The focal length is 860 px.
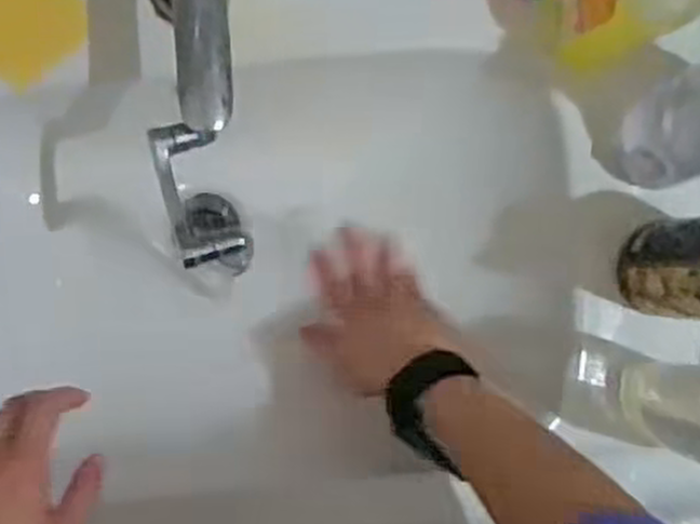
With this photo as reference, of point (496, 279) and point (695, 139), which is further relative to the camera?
point (496, 279)

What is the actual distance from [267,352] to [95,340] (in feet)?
0.468

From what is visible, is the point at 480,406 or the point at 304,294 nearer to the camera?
the point at 480,406

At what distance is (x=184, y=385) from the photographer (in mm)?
701

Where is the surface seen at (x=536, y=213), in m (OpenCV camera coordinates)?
(0.128, -0.031, 0.666)

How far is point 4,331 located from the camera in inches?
25.23

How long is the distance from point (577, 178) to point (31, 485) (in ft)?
1.413

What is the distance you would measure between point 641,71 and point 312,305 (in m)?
0.280

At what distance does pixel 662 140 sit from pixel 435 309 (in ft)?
0.625

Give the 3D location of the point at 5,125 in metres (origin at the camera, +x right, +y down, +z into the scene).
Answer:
(-0.260, -0.104, 0.630)

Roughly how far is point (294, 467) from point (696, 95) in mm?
381

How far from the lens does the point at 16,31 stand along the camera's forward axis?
0.569 m

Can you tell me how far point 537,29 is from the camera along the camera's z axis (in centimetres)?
64.0

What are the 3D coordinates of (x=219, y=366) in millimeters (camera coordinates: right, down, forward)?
(-109, 88, 706)

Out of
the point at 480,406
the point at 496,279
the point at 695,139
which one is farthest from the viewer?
the point at 496,279

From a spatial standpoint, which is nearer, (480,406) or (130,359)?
(480,406)

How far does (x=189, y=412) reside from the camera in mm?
700

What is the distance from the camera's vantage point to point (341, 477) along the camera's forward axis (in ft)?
2.283

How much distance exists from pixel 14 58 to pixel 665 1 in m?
0.402

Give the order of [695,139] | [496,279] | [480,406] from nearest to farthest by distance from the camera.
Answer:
[480,406] < [695,139] < [496,279]

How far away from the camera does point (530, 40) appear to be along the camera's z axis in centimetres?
64.2

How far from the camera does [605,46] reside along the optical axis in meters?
0.671

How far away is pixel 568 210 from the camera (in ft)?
2.148
